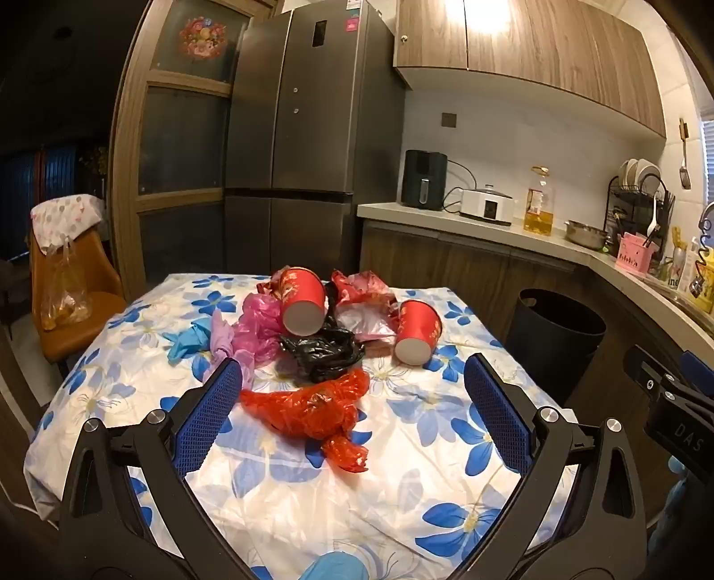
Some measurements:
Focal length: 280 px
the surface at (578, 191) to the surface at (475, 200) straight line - 0.74 m
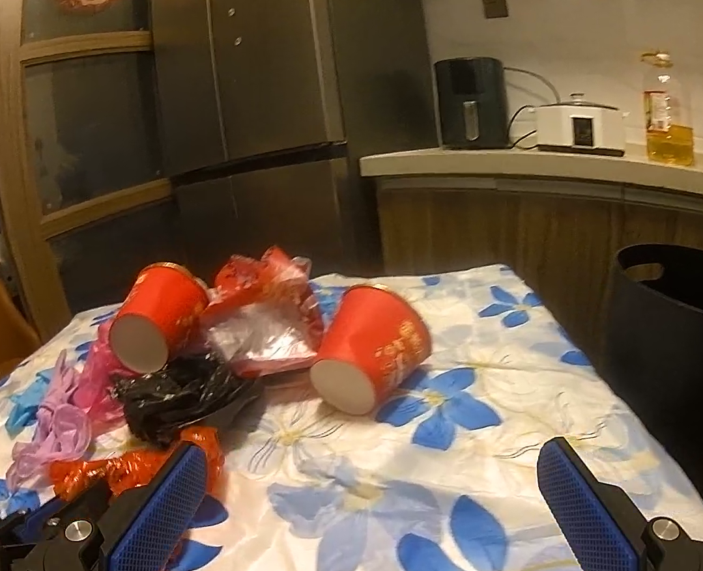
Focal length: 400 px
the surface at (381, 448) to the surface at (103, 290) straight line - 1.29 m
